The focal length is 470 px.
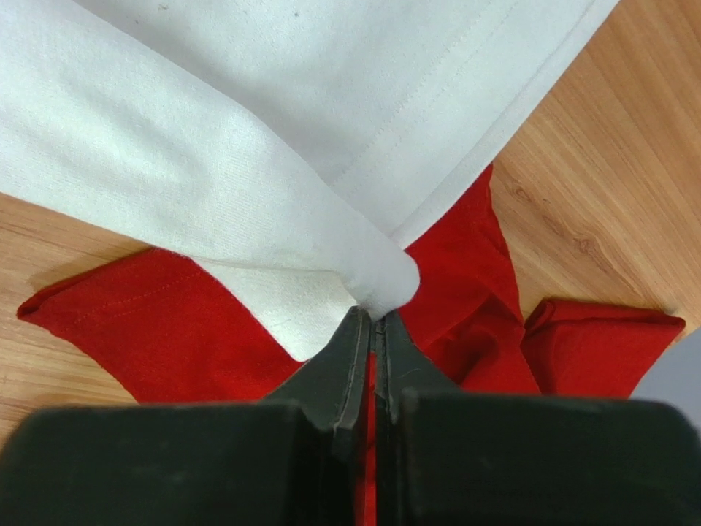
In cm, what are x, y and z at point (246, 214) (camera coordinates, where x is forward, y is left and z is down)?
(13.7, 3.0, -1.4)

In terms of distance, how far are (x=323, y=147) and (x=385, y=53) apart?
1.30 inches

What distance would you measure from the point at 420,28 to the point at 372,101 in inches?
0.95

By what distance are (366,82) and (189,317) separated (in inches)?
4.16

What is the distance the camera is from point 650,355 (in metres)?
0.265

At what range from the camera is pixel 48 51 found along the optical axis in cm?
11.5

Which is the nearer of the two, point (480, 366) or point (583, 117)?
point (583, 117)

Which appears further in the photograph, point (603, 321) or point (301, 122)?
point (603, 321)

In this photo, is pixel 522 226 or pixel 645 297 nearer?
pixel 522 226

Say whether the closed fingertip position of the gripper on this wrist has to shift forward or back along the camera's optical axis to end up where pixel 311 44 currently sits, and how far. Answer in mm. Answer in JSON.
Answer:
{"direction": "back", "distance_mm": 22}

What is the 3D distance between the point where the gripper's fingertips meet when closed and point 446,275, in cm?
5.2

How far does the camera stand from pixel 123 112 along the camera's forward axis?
0.124 meters

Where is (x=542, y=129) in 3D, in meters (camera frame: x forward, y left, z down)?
(0.164, -0.069, -0.047)

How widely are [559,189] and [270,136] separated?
11.8 centimetres

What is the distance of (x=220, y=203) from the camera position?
0.448 feet

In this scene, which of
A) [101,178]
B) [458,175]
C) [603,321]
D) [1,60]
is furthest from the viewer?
[603,321]

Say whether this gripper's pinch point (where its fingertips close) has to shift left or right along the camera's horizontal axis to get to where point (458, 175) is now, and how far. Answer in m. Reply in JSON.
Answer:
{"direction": "right", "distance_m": 0.031}

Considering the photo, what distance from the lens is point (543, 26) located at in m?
0.138

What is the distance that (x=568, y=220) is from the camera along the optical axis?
7.74 inches

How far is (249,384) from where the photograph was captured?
0.660ft

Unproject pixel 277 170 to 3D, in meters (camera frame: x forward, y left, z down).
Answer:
(0.134, 0.020, -0.026)

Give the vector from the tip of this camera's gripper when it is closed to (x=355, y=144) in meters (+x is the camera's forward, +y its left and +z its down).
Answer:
(0.000, 0.004, -0.054)

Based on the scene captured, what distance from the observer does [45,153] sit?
0.128 m

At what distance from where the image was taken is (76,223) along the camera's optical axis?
14.7cm

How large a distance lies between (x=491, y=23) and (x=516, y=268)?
0.109 metres

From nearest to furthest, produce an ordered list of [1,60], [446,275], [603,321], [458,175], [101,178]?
[1,60]
[101,178]
[458,175]
[446,275]
[603,321]

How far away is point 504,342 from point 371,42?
12.3cm
